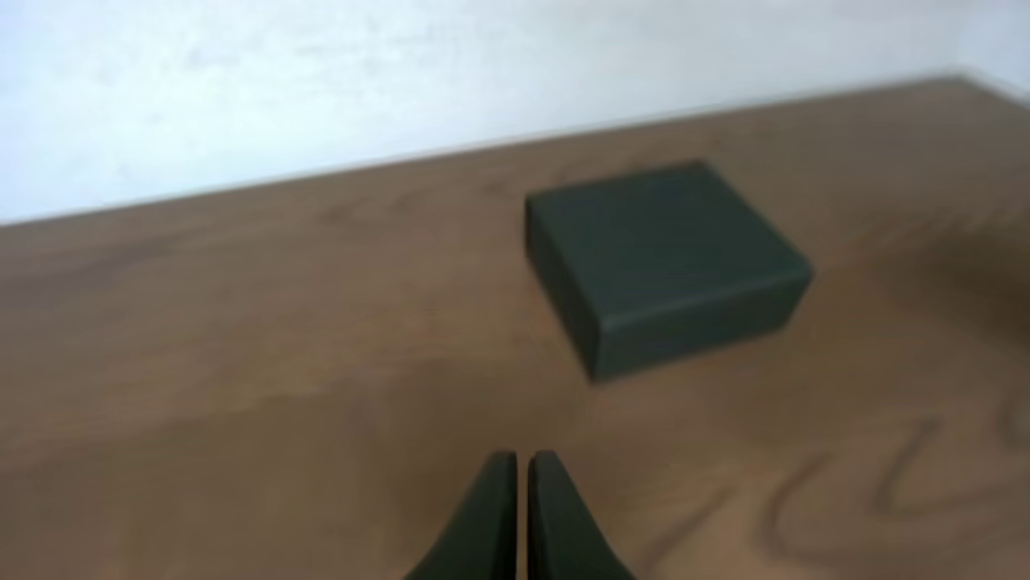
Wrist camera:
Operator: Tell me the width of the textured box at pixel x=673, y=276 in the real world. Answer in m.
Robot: ~0.210 metres
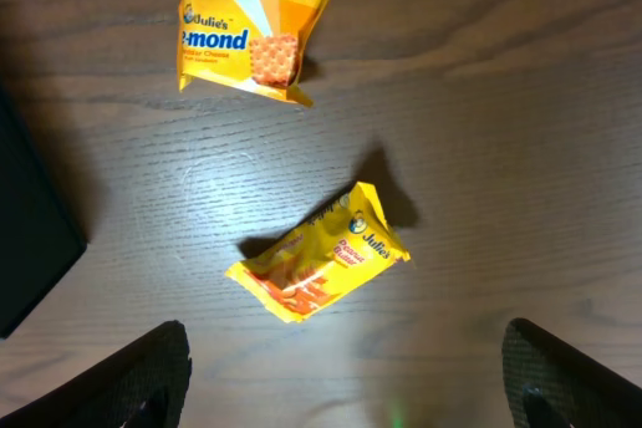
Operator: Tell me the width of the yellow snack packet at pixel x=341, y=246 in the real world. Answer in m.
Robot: ~0.052 metres
